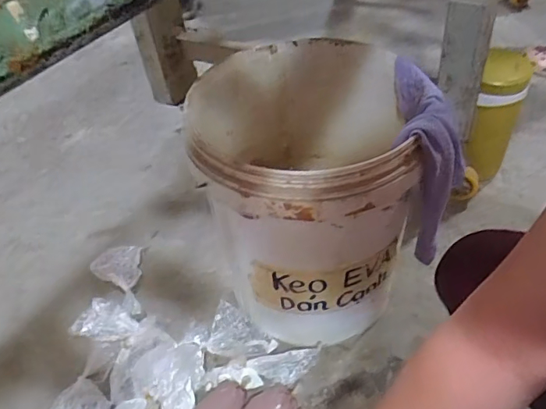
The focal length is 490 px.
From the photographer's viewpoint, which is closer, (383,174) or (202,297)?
(383,174)

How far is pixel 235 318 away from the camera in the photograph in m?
0.77

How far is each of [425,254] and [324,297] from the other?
0.486 ft

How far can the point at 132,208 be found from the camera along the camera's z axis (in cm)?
94.3

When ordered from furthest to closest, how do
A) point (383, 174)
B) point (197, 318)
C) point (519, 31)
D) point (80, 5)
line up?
point (519, 31) → point (197, 318) → point (383, 174) → point (80, 5)

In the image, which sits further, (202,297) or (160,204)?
(160,204)

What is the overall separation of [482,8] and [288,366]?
0.57 metres

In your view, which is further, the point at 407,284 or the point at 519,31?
the point at 519,31

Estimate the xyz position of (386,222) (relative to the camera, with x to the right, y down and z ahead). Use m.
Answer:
(0.139, 0.022, 0.600)

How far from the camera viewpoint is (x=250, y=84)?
734 mm

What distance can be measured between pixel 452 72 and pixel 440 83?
0.04 meters

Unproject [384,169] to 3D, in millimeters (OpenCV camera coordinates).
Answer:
(116, -36, 512)

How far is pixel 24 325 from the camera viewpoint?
795 mm

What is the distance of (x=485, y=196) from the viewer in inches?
37.49

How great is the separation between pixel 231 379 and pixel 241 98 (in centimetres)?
41.8

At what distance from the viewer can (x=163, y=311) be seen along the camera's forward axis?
0.81 metres

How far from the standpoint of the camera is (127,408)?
26.42 inches

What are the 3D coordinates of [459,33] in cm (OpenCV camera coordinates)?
(26.2, -24.0, 68.9)

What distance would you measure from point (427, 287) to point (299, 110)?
367 millimetres

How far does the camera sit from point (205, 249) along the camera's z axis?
90.8 centimetres

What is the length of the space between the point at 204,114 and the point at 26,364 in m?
0.47

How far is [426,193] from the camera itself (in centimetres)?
60.1

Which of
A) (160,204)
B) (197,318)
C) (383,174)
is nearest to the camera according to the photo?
(383,174)
